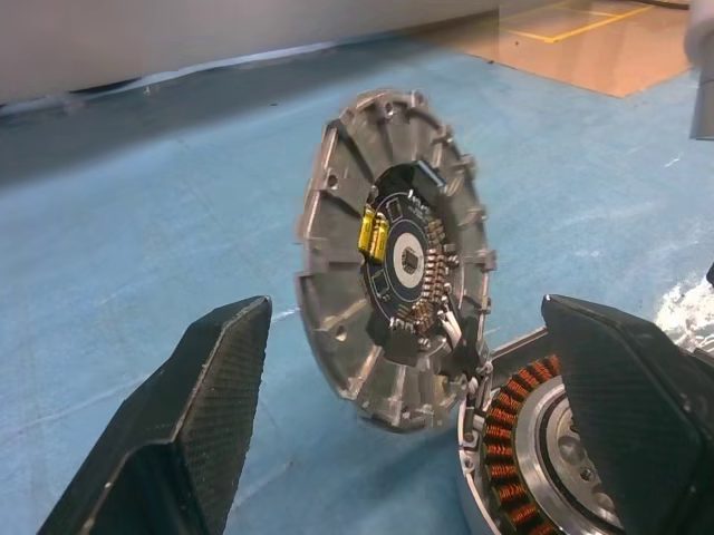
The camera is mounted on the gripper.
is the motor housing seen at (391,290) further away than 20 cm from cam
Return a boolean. false
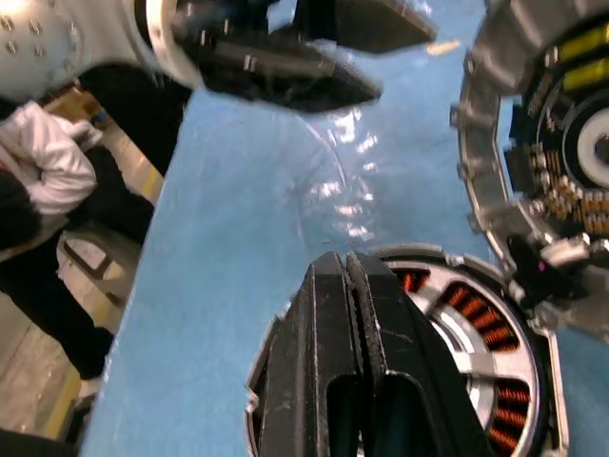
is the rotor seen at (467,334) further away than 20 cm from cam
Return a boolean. false
